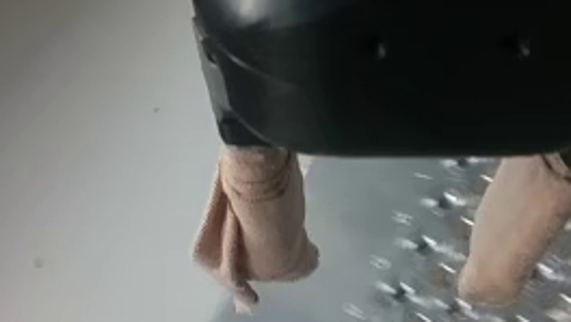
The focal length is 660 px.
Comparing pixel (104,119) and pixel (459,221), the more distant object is pixel (104,119).
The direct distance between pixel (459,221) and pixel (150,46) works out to 20.7 cm.
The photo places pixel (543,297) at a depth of 19.8 cm.
